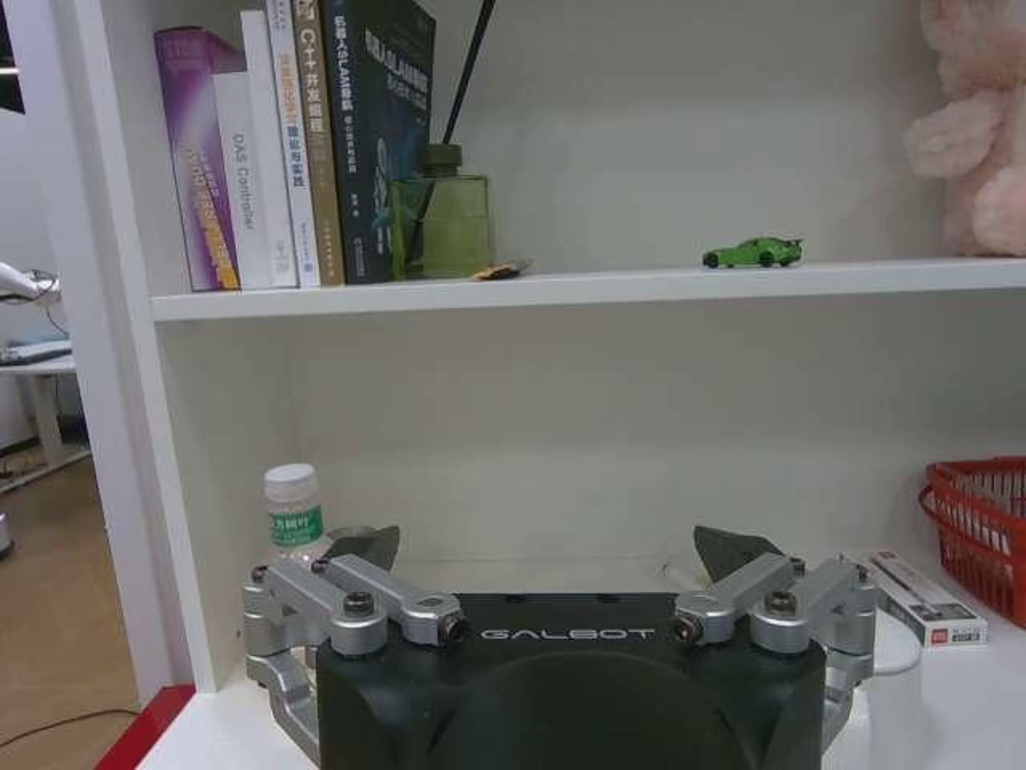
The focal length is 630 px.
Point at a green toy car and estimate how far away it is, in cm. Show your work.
Pixel: (754, 251)
Edge pixels: (702, 254), (801, 250)
Apparent span = √((801 - 702)² + (254 - 250)²) = 99 px
Physical span ≈ 8.2 cm
Distance = focal length · physical span / apparent span = 630 · 8.2 / 99 = 52.2 cm
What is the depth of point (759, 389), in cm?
71.4
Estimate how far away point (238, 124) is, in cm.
50.2
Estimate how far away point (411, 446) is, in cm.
74.8
